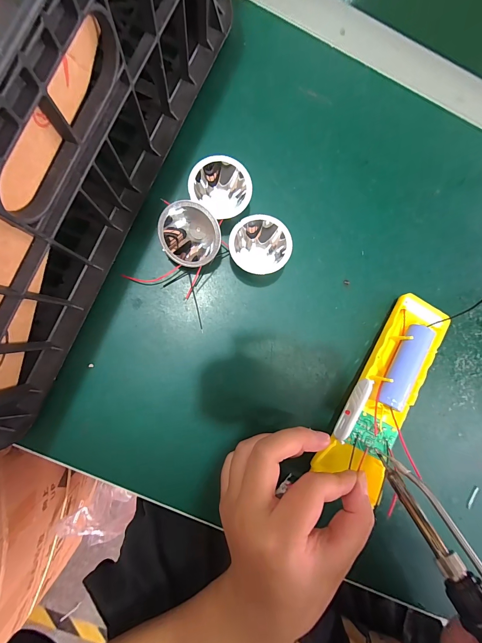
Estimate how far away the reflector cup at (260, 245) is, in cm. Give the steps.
Edges: (228, 244), (292, 244)
Physical size ~ 5.0 cm
Apparent size = 292 - 228 = 64 px
Focal length ~ 280 px
Distance from the camera = focal length * physical size / apparent size = 280 * 5.0 / 64 = 21.9 cm
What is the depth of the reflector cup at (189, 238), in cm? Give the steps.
Edges: (188, 199), (188, 268)
Physical size ~ 5.0 cm
Apparent size = 268 - 199 = 69 px
Distance from the camera = focal length * physical size / apparent size = 280 * 5.0 / 69 = 20.3 cm
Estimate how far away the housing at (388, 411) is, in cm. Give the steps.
Edges: (422, 299), (329, 473)
Physical size ~ 15.0 cm
Apparent size = sqrt((422 - 329)**2 + (473 - 299)**2) = 197 px
Distance from the camera = focal length * physical size / apparent size = 280 * 15.0 / 197 = 21.3 cm
